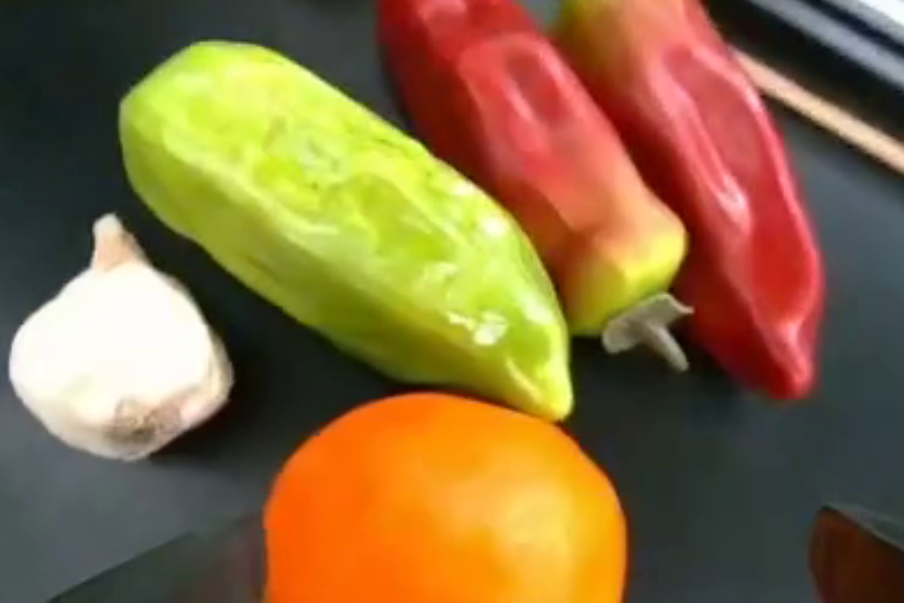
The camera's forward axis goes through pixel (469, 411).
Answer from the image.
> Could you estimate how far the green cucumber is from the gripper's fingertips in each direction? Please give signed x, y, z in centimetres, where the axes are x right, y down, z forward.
(-4.0, -5.9, 5.4)
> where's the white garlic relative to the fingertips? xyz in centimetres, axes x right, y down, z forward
(-8.9, -3.0, 5.5)
